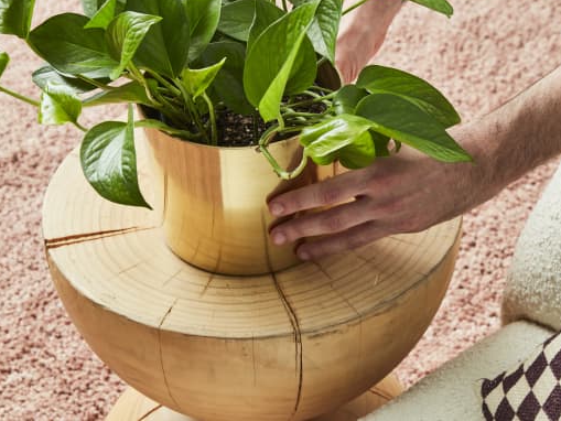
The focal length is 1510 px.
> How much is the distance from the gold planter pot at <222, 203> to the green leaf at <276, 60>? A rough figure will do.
0.2 m
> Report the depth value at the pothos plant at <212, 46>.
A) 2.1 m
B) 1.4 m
B
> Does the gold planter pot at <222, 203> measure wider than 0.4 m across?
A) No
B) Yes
A
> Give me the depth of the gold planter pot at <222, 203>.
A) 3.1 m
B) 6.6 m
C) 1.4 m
C
